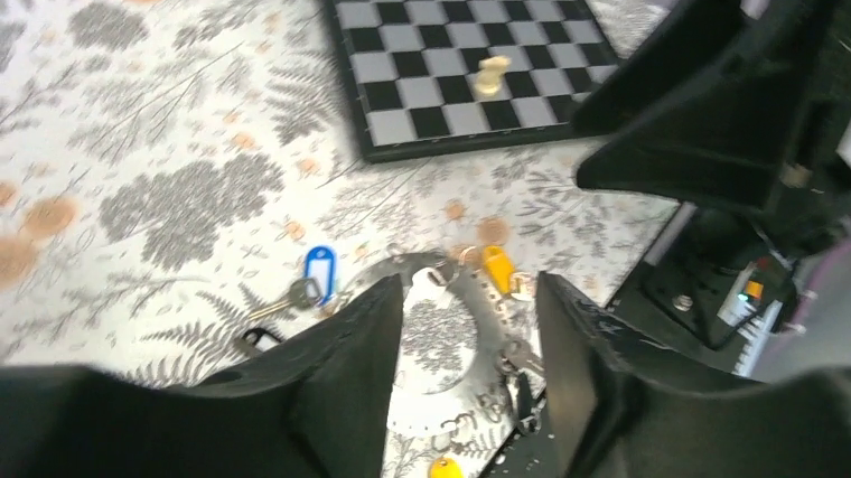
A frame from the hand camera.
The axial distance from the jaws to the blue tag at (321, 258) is fourteen centimetres.
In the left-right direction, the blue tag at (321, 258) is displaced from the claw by twelve centimetres to the left.
